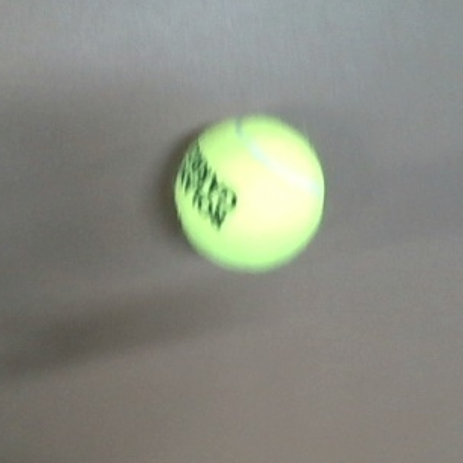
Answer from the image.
need width of the tennis ball

6.5 cm

How far into the scene is the tennis ball, counting from the camera?

24.3 cm

